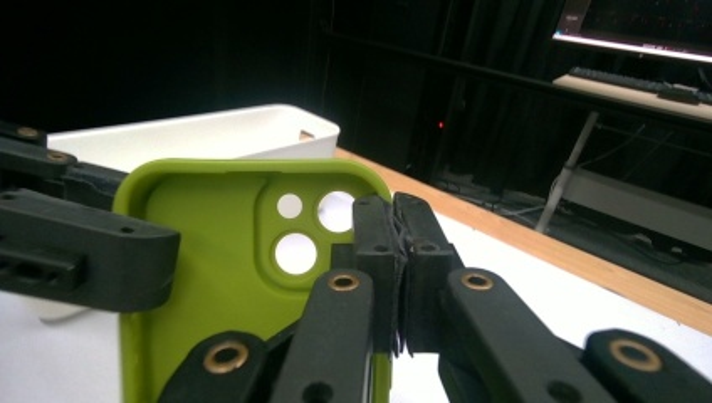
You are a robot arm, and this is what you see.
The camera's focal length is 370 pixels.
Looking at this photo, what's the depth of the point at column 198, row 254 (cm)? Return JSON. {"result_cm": 9.4}
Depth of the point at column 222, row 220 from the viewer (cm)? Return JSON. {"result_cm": 9.4}
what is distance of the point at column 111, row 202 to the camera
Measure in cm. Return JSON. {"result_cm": 11.3}
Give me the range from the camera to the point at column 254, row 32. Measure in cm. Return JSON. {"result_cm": 119.9}
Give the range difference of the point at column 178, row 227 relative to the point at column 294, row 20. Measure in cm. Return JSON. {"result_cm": -121.1}
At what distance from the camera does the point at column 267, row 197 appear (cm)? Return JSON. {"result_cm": 9.4}
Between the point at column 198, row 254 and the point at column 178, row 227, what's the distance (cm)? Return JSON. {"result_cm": 0.9}
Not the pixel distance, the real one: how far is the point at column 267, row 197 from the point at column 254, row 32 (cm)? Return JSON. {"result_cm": 127.5}
